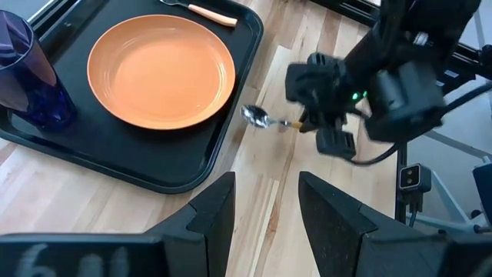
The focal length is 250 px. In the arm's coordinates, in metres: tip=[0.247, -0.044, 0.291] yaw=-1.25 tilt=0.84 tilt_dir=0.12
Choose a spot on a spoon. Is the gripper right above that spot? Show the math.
Spoon: pixel (255, 115)
Where the gripper would land: (210, 243)
Gap right in the picture ~ 0.060 m
Gap up in the picture ~ 0.206 m
Picture right, in the arm's axes = (cos(yaw), sin(yaw)) = (cos(-1.25), sin(-1.25)) = (0.315, -0.949)
Picture up, in the arm's axes = (-sin(yaw), cos(yaw)) = (0.949, 0.315)
Move = gap right * picture right + gap up * picture up = 0.060 * (0.315, -0.949) + 0.206 * (0.949, 0.315) = (0.214, 0.008) m
Goal = tip + move = (0.247, -0.044) + (0.214, 0.008) = (0.461, -0.036) m
Distance to move = sqrt(0.214**2 + 0.008**2) = 0.214 m
Lined up (within 0.02 m)? 0.214 >= 0.02, so no
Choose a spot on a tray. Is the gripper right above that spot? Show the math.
Tray: pixel (161, 160)
Where the gripper would land: (210, 243)
Gap right in the picture ~ -0.089 m
Gap up in the picture ~ 0.125 m
Picture right, in the arm's axes = (cos(yaw), sin(yaw)) = (cos(-1.25), sin(-1.25)) = (0.315, -0.949)
Picture up, in the arm's axes = (-sin(yaw), cos(yaw)) = (0.949, 0.315)
Move = gap right * picture right + gap up * picture up = -0.089 * (0.315, -0.949) + 0.125 * (0.949, 0.315) = (0.091, 0.124) m
Goal = tip + move = (0.247, -0.044) + (0.091, 0.124) = (0.338, 0.080) m
Distance to move = sqrt(0.091**2 + 0.124**2) = 0.154 m
Lined up (within 0.02 m)? 0.154 >= 0.02, so no
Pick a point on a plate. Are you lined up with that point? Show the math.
Plate: pixel (161, 73)
Where the gripper would land: (210, 243)
Gap right in the picture ~ -0.115 m
Gap up in the picture ~ 0.297 m
Picture right, in the arm's axes = (cos(yaw), sin(yaw)) = (cos(-1.25), sin(-1.25)) = (0.315, -0.949)
Picture up, in the arm's axes = (-sin(yaw), cos(yaw)) = (0.949, 0.315)
Move = gap right * picture right + gap up * picture up = -0.115 * (0.315, -0.949) + 0.297 * (0.949, 0.315) = (0.246, 0.203) m
Goal = tip + move = (0.247, -0.044) + (0.246, 0.203) = (0.493, 0.159) m
Distance to move = sqrt(0.246**2 + 0.203**2) = 0.319 m
Lined up (within 0.02 m)? 0.319 >= 0.02, so no
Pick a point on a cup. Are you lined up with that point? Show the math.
Cup: pixel (34, 96)
Where the gripper would land: (210, 243)
Gap right in the picture ~ -0.243 m
Gap up in the picture ~ 0.159 m
Picture right, in the arm's axes = (cos(yaw), sin(yaw)) = (cos(-1.25), sin(-1.25)) = (0.315, -0.949)
Picture up, in the arm's axes = (-sin(yaw), cos(yaw)) = (0.949, 0.315)
Move = gap right * picture right + gap up * picture up = -0.243 * (0.315, -0.949) + 0.159 * (0.949, 0.315) = (0.074, 0.281) m
Goal = tip + move = (0.247, -0.044) + (0.074, 0.281) = (0.321, 0.237) m
Distance to move = sqrt(0.074**2 + 0.281**2) = 0.291 m
Lined up (within 0.02 m)? 0.291 >= 0.02, so no
